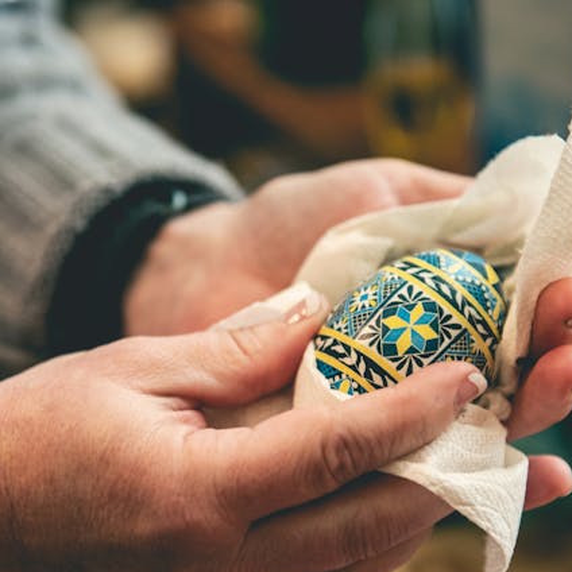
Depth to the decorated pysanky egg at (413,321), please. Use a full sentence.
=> Along the camera's viewing axis, the decorated pysanky egg at (413,321) is 0.384 meters out.
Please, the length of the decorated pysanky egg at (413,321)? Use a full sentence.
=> At its longest, the decorated pysanky egg at (413,321) measures roughly 0.058 meters.
